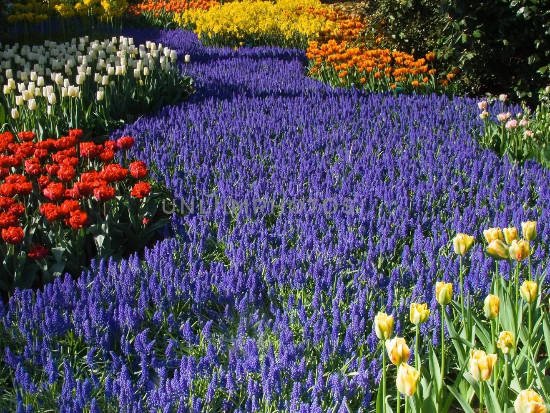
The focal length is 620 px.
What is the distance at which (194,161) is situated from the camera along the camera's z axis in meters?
4.22

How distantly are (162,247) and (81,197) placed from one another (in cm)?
71

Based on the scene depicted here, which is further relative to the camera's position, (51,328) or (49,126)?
(49,126)

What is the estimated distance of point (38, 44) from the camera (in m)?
9.31

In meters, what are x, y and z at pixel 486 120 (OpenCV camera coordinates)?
(1.66, -0.67, 4.87)

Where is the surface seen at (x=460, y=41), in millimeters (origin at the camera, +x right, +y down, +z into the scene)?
(2065, -1830, 6901)

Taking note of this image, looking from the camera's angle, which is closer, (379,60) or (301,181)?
(301,181)

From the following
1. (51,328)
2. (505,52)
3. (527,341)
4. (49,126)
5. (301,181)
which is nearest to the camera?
(527,341)

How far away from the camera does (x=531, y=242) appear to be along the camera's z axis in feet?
9.95

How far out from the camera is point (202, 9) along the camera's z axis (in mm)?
12774

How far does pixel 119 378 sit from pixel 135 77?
454cm

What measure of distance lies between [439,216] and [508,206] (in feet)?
1.26

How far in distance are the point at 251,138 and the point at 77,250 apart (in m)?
1.94

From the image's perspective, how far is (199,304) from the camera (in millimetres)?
2531

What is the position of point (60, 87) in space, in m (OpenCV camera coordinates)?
(-1.88, -1.04, 5.34)

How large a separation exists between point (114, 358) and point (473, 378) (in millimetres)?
1142

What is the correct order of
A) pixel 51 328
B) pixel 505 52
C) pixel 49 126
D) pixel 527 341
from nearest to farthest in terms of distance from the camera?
pixel 527 341 < pixel 51 328 < pixel 49 126 < pixel 505 52

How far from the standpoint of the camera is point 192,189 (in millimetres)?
3694

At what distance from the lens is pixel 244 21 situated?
1042 centimetres

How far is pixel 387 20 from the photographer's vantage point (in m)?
8.07

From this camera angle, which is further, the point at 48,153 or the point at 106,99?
the point at 106,99

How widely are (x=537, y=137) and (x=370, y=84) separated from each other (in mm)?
2654

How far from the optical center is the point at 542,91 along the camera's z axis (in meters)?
6.12
